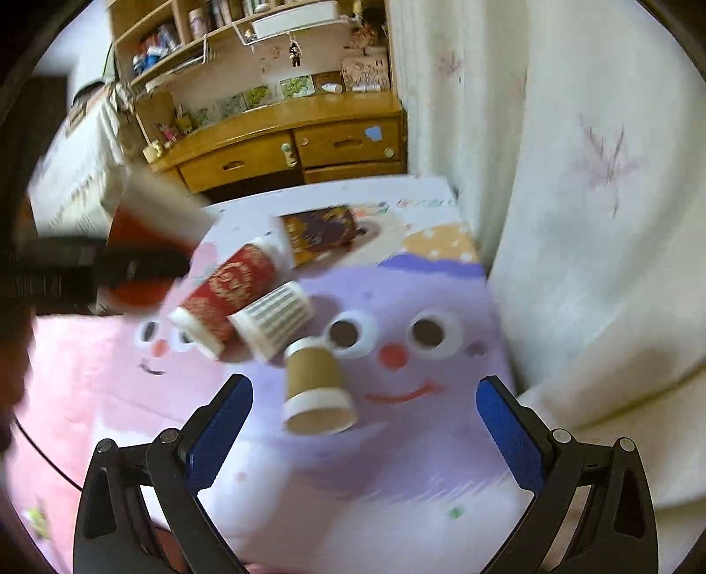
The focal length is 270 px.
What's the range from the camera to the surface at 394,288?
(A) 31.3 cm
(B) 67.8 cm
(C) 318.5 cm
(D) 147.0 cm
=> A
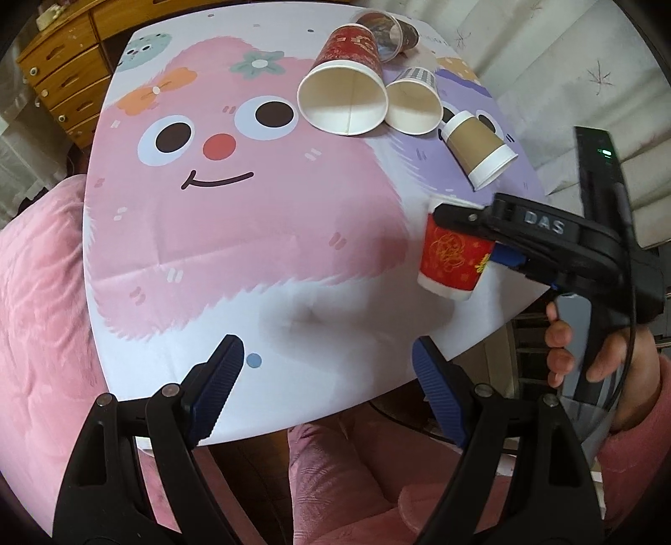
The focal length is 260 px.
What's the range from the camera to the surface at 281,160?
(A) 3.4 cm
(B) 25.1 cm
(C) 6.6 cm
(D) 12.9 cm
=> B
